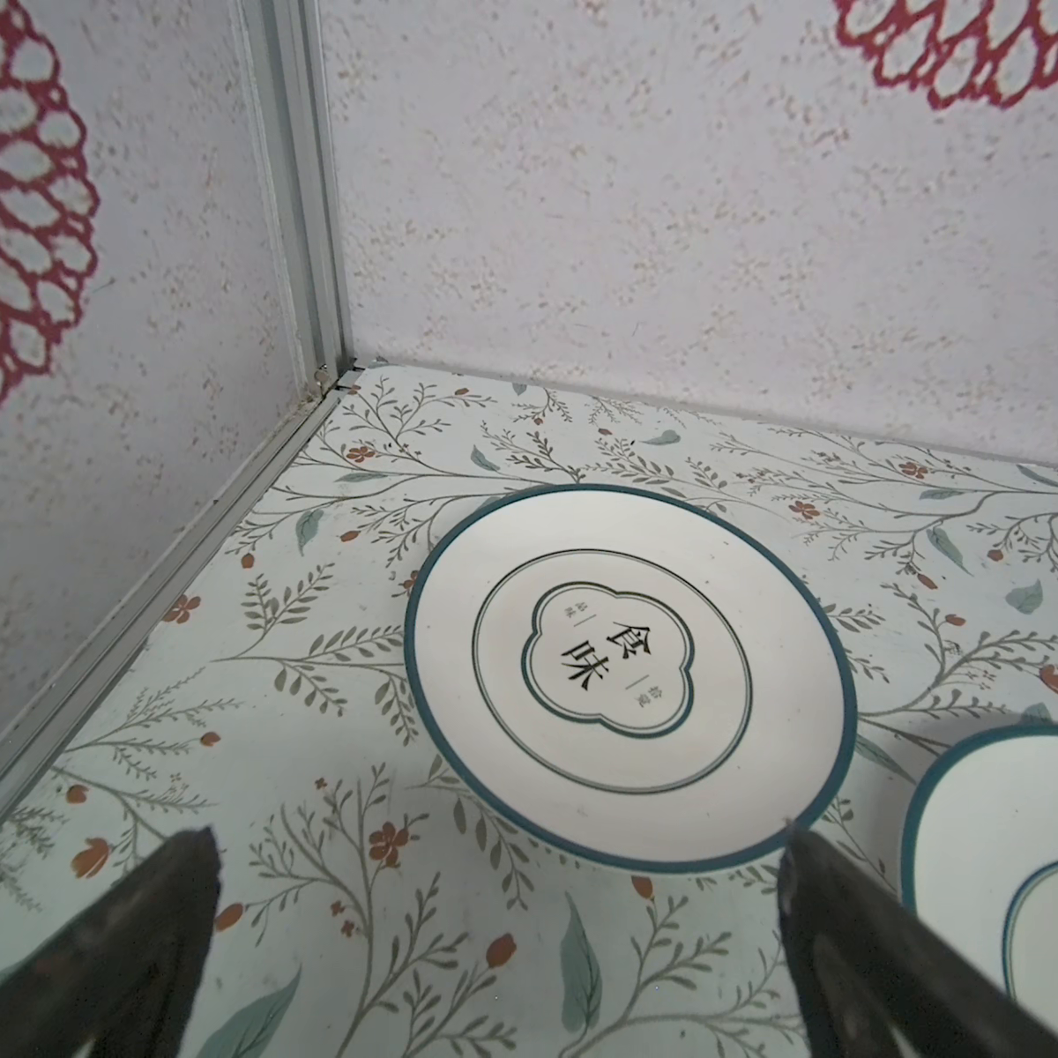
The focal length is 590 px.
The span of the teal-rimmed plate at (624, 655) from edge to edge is 17.4 centimetres.
